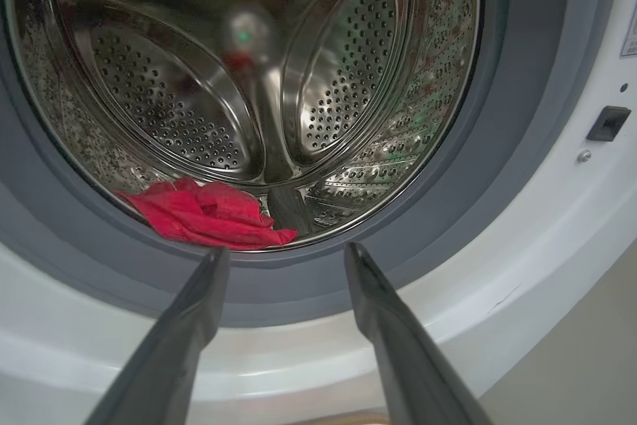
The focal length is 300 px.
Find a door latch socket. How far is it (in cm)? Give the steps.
Position in the image: (607, 124)
Edges: (599, 140), (619, 107)
Size in the image = sqrt((619 - 599)^2 + (140 - 107)^2) = 39 px
Actual size: about 2.1 cm
Distance = focal length * actual size / size in the image = 300 * 2.1 / 39 = 16.2 cm
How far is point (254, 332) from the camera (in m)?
0.226
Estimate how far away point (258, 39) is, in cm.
39.4
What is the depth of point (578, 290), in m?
0.250
